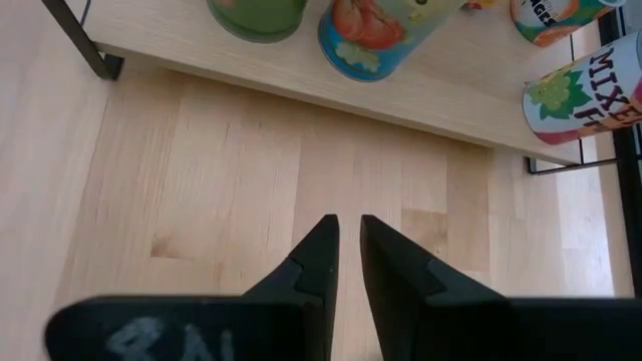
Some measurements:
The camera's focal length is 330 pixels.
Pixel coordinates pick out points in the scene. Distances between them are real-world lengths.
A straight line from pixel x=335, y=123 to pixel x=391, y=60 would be 7.8 centimeters long.
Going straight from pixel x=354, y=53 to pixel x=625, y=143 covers 37.9 centimeters.
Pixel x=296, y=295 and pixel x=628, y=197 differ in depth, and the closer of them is pixel x=296, y=295.
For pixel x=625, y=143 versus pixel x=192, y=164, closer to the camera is pixel x=192, y=164.
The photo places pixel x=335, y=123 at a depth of 28.0 centimeters.
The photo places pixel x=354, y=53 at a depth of 21.5 centimeters.
